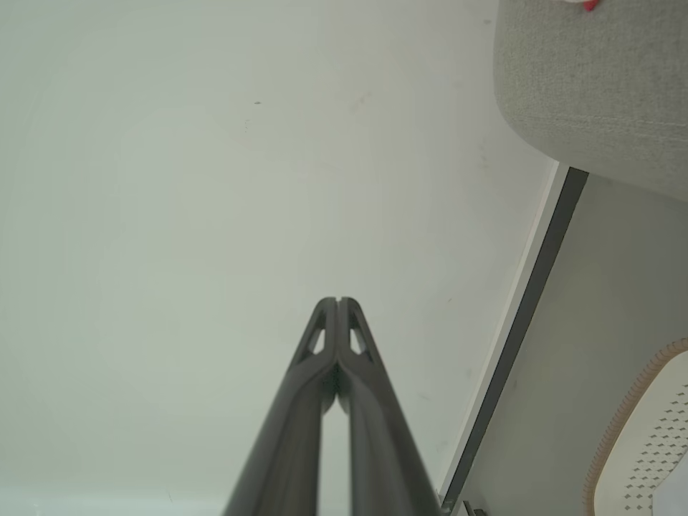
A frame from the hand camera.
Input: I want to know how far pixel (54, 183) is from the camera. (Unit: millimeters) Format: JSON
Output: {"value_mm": 588}
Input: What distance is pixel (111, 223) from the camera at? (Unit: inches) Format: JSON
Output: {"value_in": 24.5}
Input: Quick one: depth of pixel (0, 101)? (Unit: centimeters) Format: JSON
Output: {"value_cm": 53.4}
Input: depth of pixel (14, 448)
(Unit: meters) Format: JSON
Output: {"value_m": 0.804}
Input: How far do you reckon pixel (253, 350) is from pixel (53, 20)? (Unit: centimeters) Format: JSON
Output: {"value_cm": 64.2}
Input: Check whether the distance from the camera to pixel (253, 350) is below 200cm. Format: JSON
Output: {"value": true}
